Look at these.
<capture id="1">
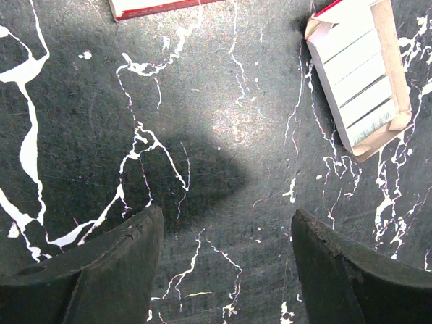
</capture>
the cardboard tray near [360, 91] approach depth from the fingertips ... 6.1 cm.
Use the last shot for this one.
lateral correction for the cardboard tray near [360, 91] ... Right.
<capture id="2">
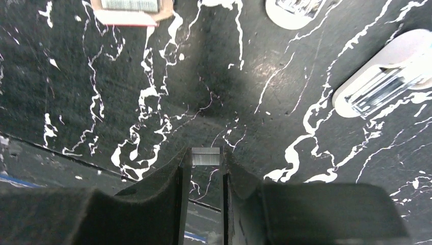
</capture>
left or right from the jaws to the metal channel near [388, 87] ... Right.
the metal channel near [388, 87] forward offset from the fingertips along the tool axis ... 3.1 cm.
